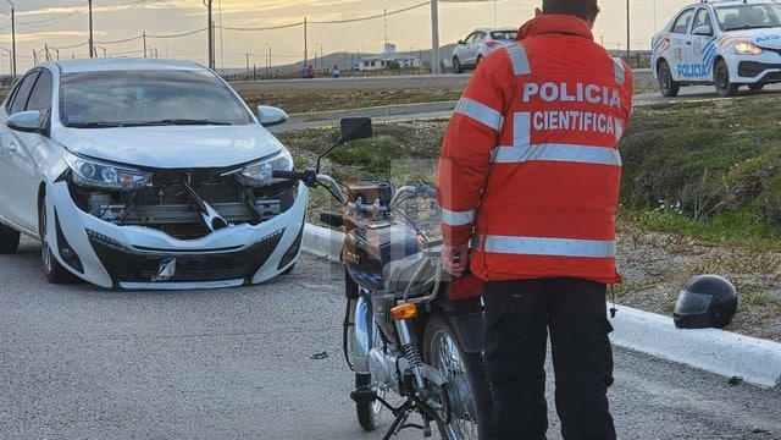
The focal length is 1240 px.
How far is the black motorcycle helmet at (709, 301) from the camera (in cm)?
662.5
